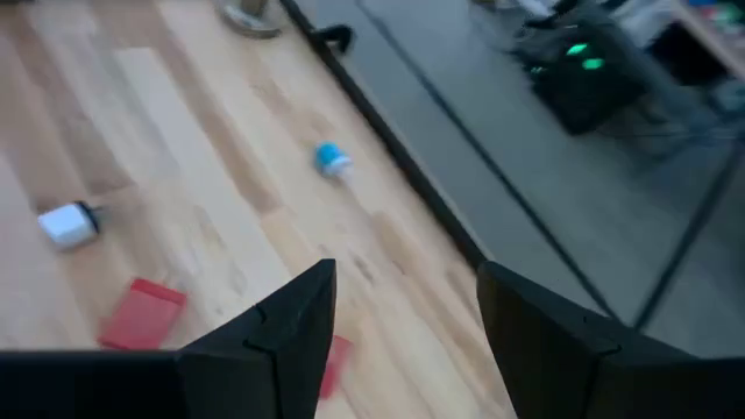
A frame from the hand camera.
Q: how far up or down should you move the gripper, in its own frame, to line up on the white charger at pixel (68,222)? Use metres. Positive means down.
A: 0.065
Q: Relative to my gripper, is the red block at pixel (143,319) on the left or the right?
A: left
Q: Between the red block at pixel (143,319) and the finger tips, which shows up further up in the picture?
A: the finger tips
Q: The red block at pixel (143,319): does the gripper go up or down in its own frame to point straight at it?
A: down
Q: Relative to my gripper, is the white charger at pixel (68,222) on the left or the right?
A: left
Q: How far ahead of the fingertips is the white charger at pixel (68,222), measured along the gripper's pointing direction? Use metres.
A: 0.199
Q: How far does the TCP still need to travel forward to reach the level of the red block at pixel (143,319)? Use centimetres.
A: 16.2
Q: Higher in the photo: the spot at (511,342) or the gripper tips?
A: the gripper tips
